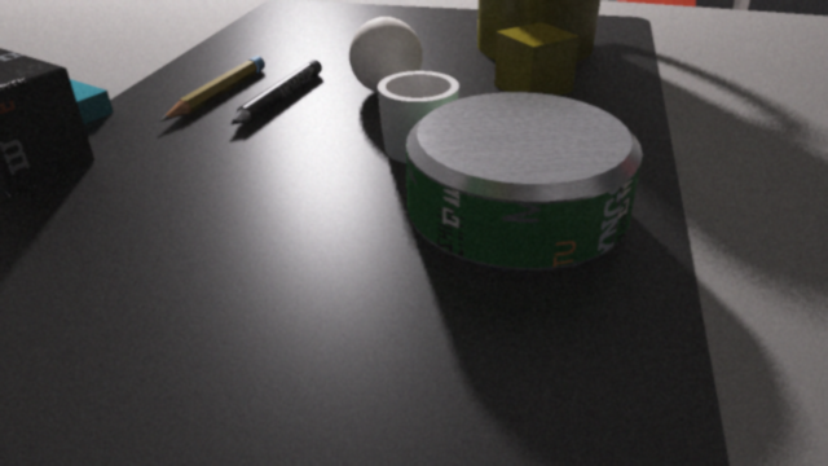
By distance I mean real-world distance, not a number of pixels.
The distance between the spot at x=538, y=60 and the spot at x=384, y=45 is 79 millimeters.
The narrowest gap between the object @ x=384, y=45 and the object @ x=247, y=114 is 28 millimeters.
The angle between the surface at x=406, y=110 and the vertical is 2°.
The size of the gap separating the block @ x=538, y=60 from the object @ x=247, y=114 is 101 millimeters.
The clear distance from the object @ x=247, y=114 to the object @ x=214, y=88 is 27 millimeters.
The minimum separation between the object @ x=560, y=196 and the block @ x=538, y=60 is 70 millimeters.
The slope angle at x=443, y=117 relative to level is 0°.
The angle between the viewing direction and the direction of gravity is 57°.
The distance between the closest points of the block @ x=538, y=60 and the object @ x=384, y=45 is 40 millimeters.
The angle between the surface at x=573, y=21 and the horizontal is 88°.
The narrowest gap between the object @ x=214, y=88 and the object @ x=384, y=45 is 63 millimeters.
